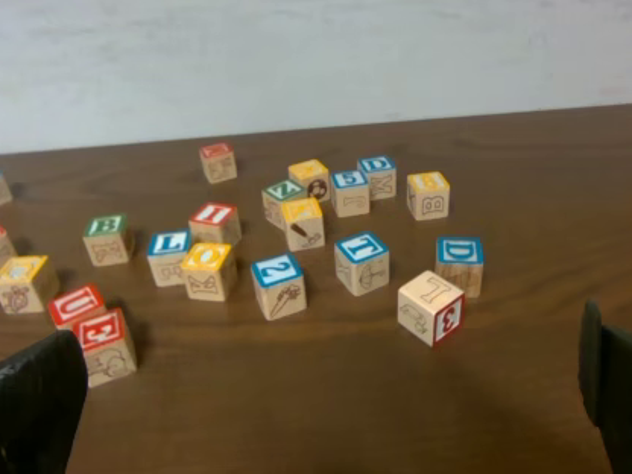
Operator: Compute the distance along the gripper's forward axis from the finger tips to the blue-faced cube @ (362, 251).
Robot: approximately 23.1 cm
Operator: Work out how far left or right the blue-faced cube @ (362, 251) is from the claw.
Robot: 2.2 cm to the right
